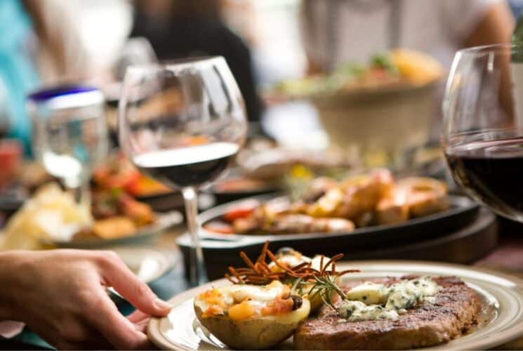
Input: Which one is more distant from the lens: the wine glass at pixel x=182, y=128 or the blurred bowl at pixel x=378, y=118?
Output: blurred bowl
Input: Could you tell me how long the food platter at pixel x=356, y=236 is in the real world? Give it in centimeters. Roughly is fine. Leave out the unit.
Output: 29
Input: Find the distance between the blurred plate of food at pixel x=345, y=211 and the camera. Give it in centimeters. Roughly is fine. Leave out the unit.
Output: 132
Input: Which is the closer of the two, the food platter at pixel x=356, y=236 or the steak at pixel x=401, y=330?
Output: steak
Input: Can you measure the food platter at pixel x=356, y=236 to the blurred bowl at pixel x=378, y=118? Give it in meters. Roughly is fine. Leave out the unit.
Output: 0.54
